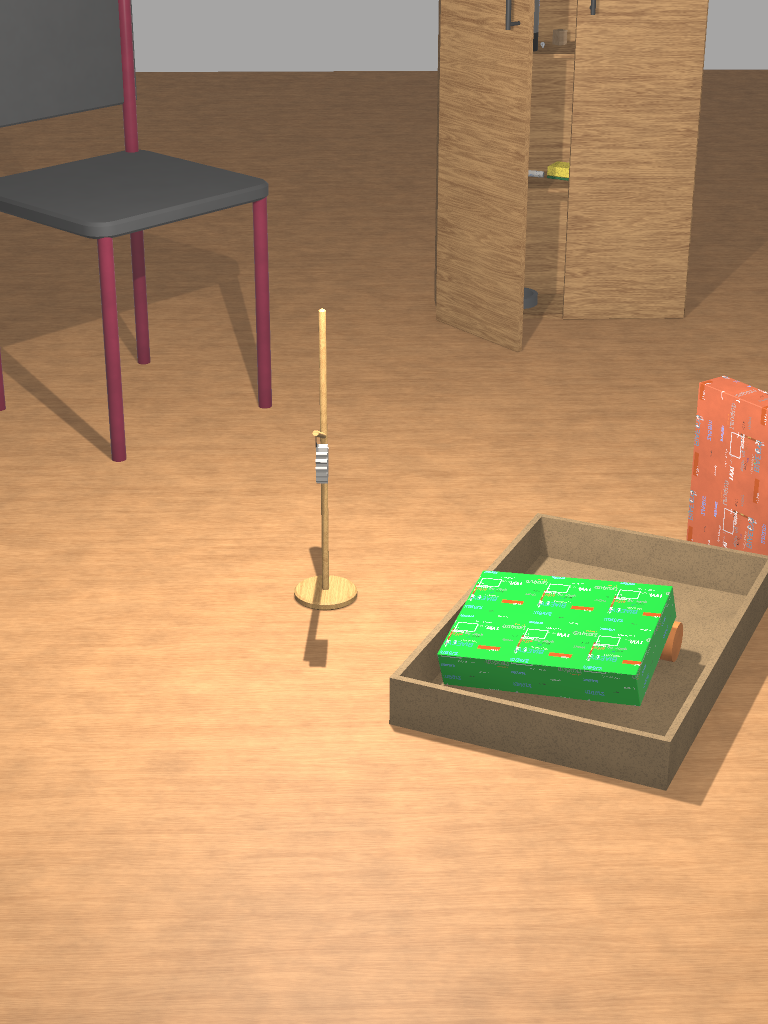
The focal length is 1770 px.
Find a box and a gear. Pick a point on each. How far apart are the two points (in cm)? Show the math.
Box: at (559, 637), depth ≈ 252.0 cm
Gear: at (322, 463), depth ≈ 251.9 cm
Gap across the image ≈ 41.9 cm
Depth gap = 252.0 - 251.9 = 0.1 cm
Total distance = sqrt(gap across the image^2 + depth gap^2) = sqrt(41.9^2 + 0.1^2) = 41.9 cm
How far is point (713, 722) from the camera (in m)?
2.485
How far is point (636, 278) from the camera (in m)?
4.059
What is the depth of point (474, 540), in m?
3.021
